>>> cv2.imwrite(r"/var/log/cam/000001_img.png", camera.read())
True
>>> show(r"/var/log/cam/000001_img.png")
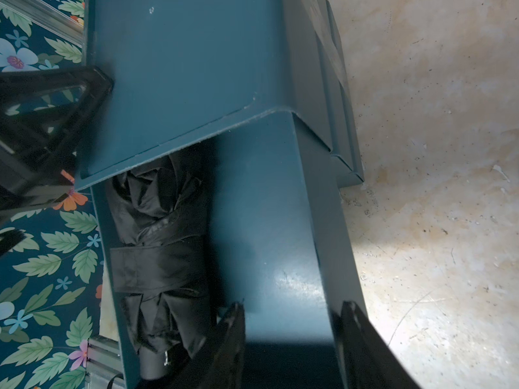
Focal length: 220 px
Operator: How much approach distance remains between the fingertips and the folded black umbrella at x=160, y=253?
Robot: 5.0 centimeters
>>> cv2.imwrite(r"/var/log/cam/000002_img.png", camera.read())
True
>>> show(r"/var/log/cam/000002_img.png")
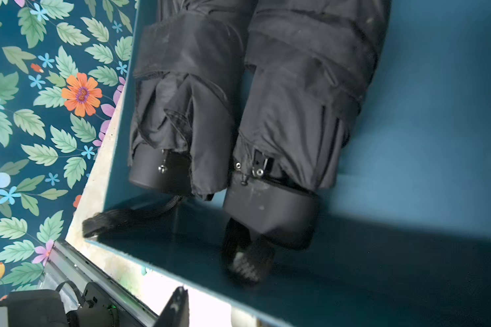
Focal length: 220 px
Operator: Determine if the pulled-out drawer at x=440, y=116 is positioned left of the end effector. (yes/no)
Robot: no
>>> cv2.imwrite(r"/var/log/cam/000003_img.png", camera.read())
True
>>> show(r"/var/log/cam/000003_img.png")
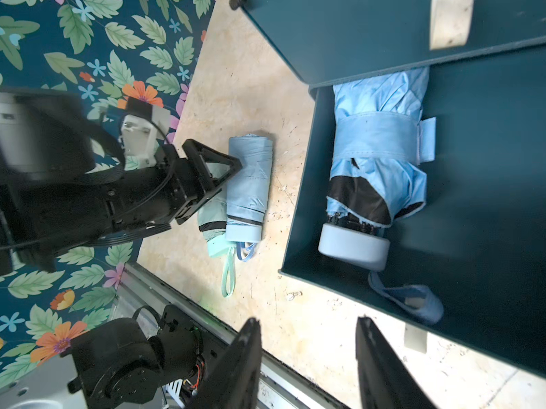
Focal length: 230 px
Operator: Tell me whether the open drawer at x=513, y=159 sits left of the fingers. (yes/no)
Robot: no
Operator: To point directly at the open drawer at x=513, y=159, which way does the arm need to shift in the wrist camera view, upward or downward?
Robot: up
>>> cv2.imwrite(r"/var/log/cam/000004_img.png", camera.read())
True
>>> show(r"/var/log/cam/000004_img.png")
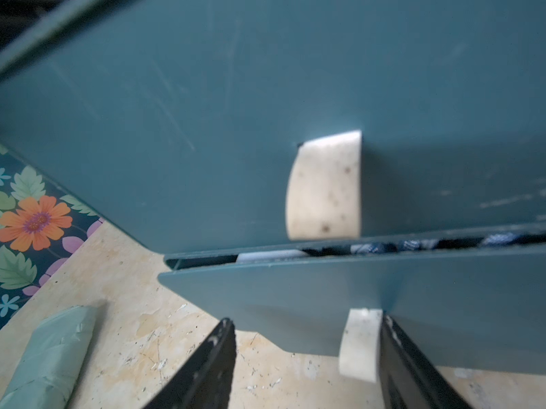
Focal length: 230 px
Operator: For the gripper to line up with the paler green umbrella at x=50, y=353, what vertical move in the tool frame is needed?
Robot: 16.6 centimeters down
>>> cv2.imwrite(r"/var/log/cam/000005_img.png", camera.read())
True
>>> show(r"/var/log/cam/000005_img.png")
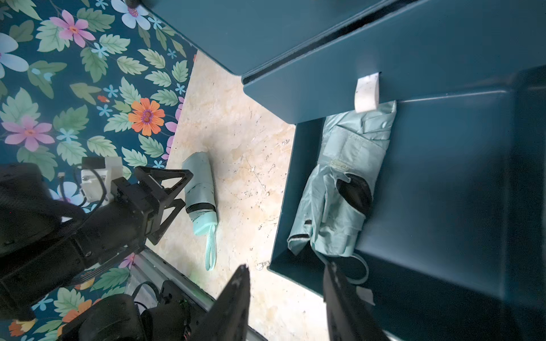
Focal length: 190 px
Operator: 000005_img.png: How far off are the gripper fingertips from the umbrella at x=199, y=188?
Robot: 31.5 centimeters
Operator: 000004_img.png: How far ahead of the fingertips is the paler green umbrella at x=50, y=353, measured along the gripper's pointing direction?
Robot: 9.1 centimeters
